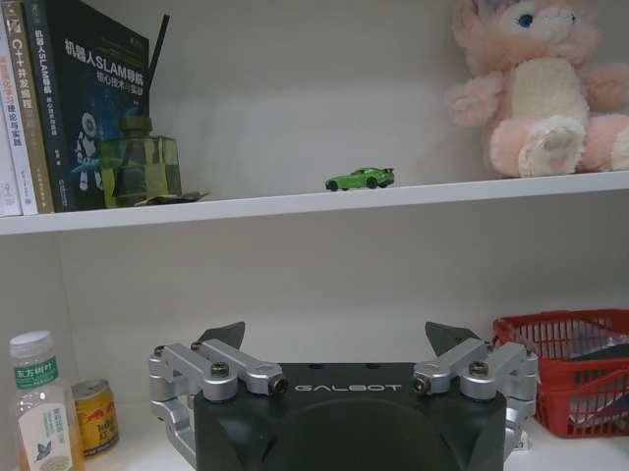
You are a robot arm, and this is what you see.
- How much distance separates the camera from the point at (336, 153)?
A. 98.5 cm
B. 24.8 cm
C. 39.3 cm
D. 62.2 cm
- D
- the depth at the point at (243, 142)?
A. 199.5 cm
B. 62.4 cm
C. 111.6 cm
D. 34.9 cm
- B
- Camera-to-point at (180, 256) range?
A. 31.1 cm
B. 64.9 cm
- B
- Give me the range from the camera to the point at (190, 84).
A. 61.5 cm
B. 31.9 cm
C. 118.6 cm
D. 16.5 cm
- A
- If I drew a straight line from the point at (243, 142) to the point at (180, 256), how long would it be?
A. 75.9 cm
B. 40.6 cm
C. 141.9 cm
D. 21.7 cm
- D
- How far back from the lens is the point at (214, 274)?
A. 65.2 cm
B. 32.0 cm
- A
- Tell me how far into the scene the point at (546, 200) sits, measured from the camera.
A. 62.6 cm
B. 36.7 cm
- A
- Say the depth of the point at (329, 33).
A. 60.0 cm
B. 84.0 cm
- A
